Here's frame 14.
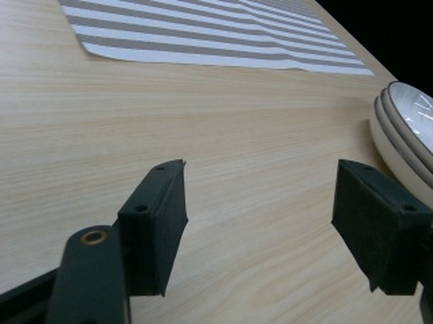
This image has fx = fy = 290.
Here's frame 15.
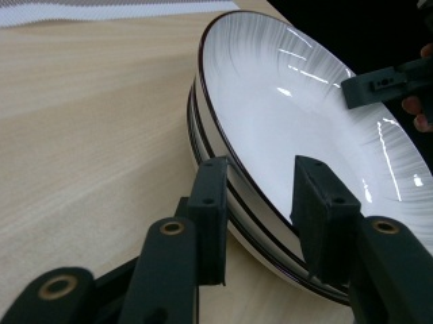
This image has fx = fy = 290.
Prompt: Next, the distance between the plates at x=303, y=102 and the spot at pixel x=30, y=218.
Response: Approx. 7.5 inches.

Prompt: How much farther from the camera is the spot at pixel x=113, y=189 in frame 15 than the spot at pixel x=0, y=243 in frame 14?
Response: 1.1 inches.

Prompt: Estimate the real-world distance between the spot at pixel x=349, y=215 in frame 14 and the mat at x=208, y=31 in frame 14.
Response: Approx. 10.4 inches.

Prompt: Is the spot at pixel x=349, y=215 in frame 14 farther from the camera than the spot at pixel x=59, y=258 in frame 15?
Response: No.

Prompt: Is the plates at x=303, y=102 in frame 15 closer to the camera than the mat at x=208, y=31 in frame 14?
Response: Yes.

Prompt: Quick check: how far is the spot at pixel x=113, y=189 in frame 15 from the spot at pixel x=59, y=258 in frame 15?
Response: Approx. 1.5 inches.

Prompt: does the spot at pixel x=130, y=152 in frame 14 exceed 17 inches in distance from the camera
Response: No.

